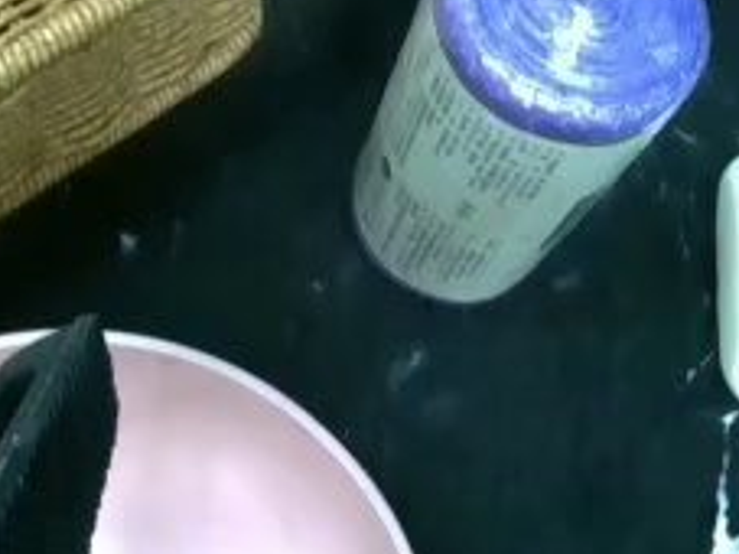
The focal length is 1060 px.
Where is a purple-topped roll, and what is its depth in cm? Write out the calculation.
Position in the image: (555, 50)
Endpoints: (408, 40), (635, 154)
Size in pixels = √((635 - 408)² + (154 - 40)²) = 254 px
Physical size ≈ 5.8 cm
Distance = focal length · physical size / size in pixels = 1060 · 5.8 / 254 = 24.2 cm
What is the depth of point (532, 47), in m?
0.222
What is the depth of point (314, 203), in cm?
32.4
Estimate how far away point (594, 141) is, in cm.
22.8
